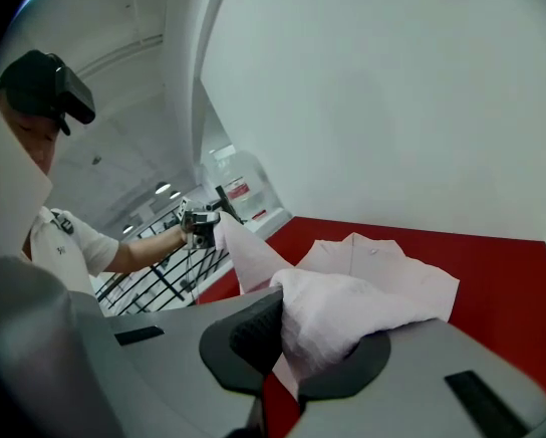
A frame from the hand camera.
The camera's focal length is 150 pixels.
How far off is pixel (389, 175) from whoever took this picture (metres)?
0.328 m.
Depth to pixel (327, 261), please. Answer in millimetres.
461 mm.
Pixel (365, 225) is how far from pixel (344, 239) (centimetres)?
10.3 cm.
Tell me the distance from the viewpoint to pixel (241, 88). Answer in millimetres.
539 mm.
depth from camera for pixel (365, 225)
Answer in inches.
19.8 in.
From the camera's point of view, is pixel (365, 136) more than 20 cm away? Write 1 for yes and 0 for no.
1
